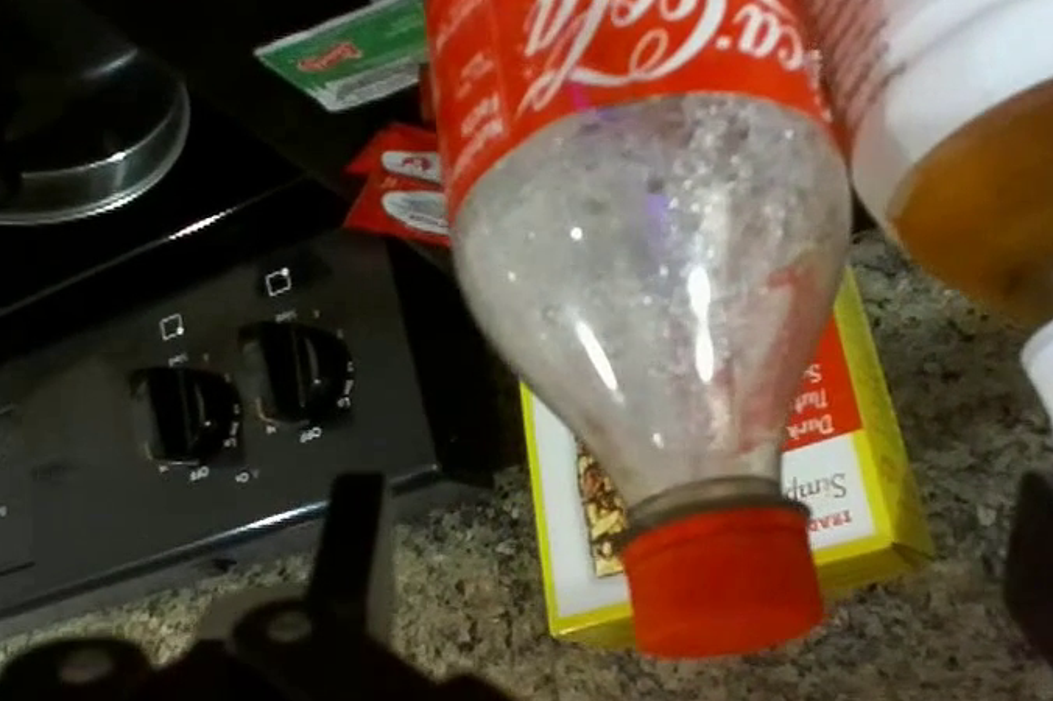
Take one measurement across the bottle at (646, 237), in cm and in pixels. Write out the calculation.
Actual span ≈ 6.9 cm
Endpoints: (454, 263), (850, 211)
Apparent span = √((850 − 454)² + (263 − 211)²) = 399 px
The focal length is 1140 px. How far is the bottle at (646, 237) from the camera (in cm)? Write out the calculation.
Depth = focal length × actual span / apparent span = 1140 × 6.9 / 399 = 19.7 cm
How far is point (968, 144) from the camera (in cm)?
17.7
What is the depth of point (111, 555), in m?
0.64
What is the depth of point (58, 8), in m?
0.49
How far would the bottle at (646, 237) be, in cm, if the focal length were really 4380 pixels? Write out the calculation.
Depth = focal length × actual span / apparent span = 4380 × 6.9 / 399 = 75.7 cm
